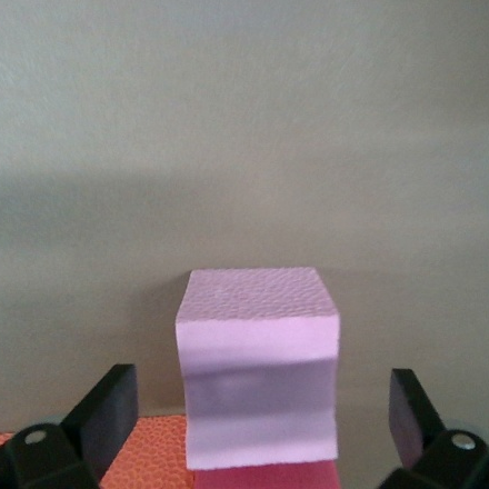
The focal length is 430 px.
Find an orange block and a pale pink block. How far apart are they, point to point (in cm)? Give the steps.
Orange block: pixel (145, 461), depth ≈ 19.3 cm
Pale pink block: pixel (257, 361), depth ≈ 15.8 cm
Offset in the image plane ≈ 7.8 cm
Depth offset = 19.3 - 15.8 = 3.5 cm
Distance = √(offset in the image plane² + depth offset²) = √(7.8² + 3.5²) = 8.5 cm
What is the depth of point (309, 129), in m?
0.202
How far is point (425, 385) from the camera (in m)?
0.240
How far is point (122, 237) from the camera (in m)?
0.203
